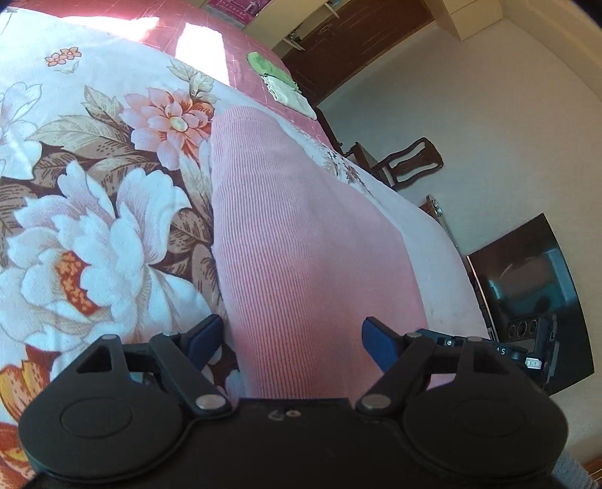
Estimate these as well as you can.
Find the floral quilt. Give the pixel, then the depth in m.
94,210, 0.11 m

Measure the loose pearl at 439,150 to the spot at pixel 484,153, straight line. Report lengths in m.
No loose pearl visible

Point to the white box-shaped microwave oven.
White box-shaped microwave oven not found

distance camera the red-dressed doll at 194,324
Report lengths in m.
Not in the image

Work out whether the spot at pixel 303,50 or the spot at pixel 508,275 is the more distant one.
The spot at pixel 303,50

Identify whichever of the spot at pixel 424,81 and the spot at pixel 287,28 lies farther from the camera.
The spot at pixel 424,81

